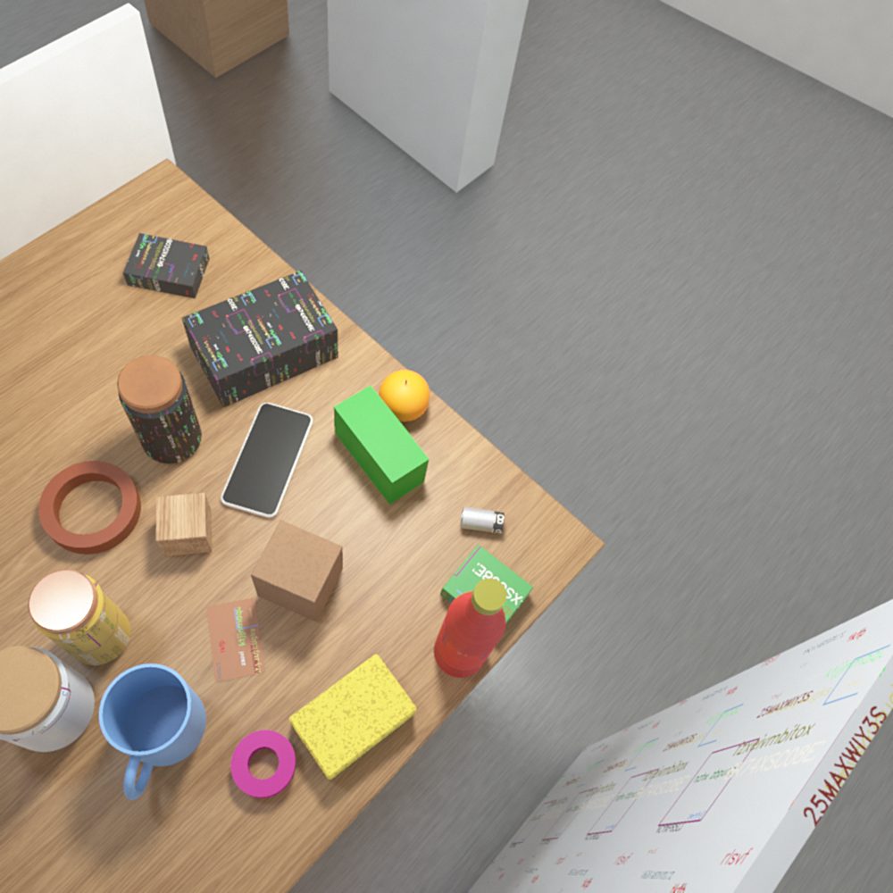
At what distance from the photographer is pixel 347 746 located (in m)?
0.89

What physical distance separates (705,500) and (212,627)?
4.450 ft

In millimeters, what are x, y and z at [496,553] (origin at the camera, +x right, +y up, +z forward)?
(60, -129, 1035)

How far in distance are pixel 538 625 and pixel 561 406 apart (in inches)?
21.32

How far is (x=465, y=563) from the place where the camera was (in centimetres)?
99.5

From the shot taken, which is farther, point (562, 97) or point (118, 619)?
point (562, 97)

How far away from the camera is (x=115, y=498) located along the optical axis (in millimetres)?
1014

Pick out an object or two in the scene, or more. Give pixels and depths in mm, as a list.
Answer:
- block [183,524]: 954 mm
- battery [482,520]: 1024 mm

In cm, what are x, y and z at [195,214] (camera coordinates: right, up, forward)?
(-35.4, 32.7, 120.8)

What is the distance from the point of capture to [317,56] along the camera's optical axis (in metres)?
2.50

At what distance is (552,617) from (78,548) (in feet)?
3.65

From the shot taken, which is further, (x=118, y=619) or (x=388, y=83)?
(x=388, y=83)

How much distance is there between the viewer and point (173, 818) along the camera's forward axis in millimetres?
873

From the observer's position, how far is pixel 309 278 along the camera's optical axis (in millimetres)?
2154

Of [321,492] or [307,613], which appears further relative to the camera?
[321,492]

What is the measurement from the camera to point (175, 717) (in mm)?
911

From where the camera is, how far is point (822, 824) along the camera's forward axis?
5.609 feet

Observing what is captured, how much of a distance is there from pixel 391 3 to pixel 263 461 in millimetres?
1447
